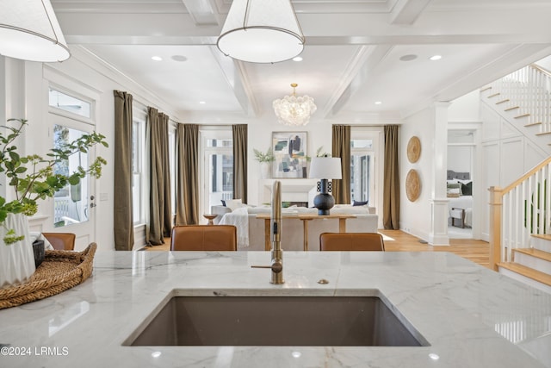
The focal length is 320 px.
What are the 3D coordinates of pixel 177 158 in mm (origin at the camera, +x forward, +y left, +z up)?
(7207, 2227, 589)

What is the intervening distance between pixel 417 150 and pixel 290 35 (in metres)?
5.93

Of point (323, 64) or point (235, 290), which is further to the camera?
point (323, 64)

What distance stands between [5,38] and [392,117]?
7269 mm

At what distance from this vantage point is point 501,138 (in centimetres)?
571

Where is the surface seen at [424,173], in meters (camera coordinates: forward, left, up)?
(6.20, -2.93, 0.20)

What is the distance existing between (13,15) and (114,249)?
12.6 ft

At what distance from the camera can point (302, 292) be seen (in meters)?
1.02

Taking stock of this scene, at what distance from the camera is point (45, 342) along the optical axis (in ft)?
2.24

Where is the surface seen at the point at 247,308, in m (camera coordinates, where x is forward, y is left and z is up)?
(1.02, 0.09, -0.40)

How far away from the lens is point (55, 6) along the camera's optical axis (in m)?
2.84

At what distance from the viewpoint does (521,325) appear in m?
0.78

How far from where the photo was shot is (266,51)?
1385 millimetres

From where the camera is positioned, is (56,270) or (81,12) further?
(81,12)

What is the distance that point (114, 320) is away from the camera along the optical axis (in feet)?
2.59

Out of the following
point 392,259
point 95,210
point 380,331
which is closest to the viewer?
point 380,331

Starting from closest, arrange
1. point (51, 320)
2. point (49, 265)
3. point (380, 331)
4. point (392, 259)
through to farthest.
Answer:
point (51, 320) → point (380, 331) → point (49, 265) → point (392, 259)

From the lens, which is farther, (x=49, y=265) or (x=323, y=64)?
(x=323, y=64)

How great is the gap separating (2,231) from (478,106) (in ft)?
24.1

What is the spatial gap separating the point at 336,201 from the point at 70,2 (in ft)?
19.6

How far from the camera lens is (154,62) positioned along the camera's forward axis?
13.8 ft

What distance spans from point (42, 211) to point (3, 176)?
545 millimetres

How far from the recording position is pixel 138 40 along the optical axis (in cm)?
301
